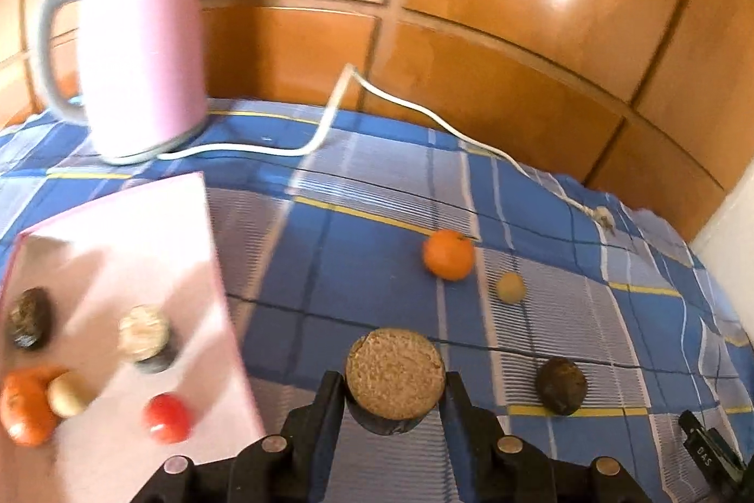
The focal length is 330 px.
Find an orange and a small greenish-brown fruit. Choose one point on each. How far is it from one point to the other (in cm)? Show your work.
Orange: at (448, 250), depth: about 23.8 cm
Small greenish-brown fruit: at (511, 290), depth: about 24.6 cm
Difference in the image plane: about 5.9 cm
Depth difference = 24.6 - 23.8 = 0.8 cm
Total distance = sqrt(difference in the image plane^2 + depth difference^2) = sqrt(5.9^2 + 0.8^2) = 6.0 cm
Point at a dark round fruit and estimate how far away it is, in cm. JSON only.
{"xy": [562, 385], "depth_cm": 19.5}
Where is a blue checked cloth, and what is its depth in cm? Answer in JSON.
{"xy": [318, 239], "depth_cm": 24.5}
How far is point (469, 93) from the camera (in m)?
0.382
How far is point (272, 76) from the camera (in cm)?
36.5
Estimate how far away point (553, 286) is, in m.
0.286
